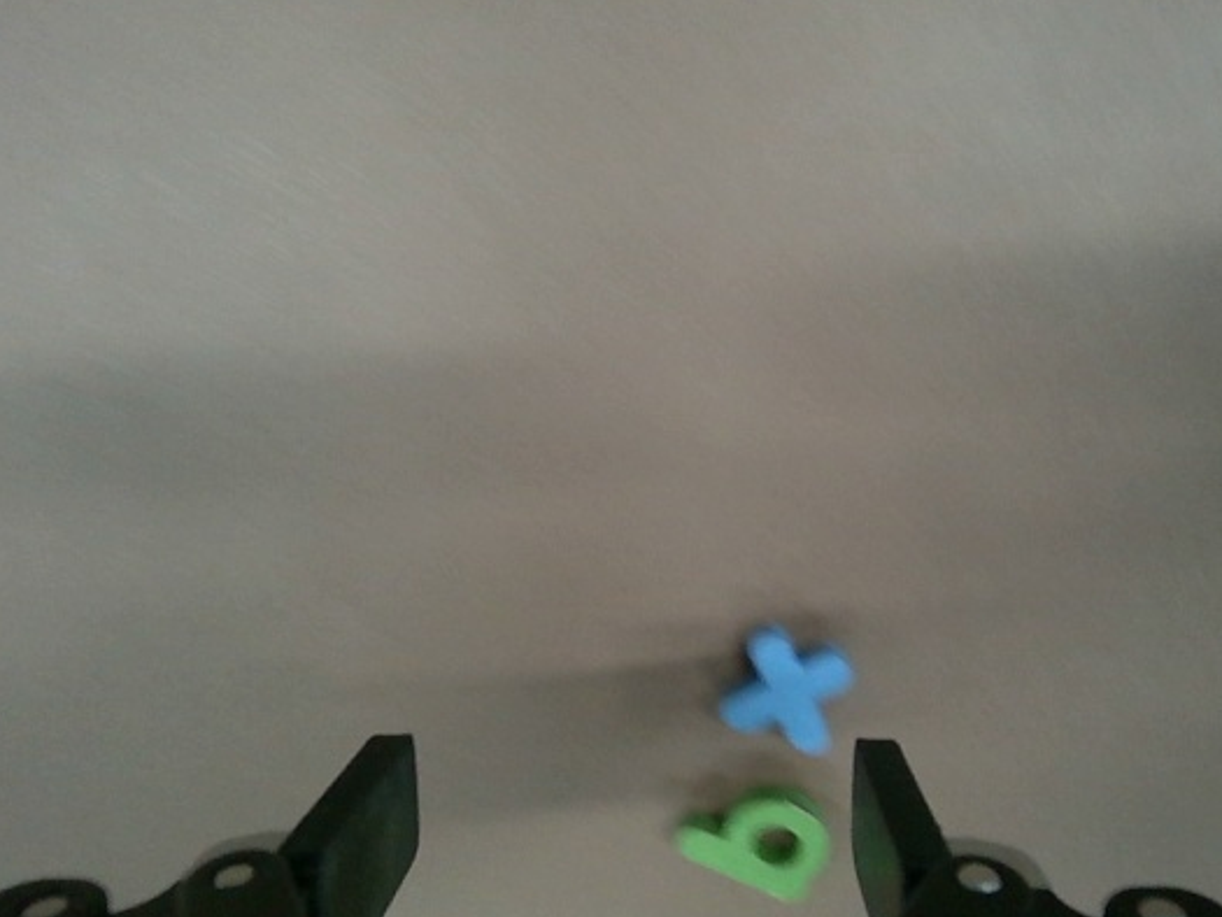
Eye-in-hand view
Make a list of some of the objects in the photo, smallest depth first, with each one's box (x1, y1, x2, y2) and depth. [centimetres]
1. blue x-shaped toy: [719, 626, 854, 754], 20.0 cm
2. green letter toy: [675, 789, 831, 901], 21.5 cm

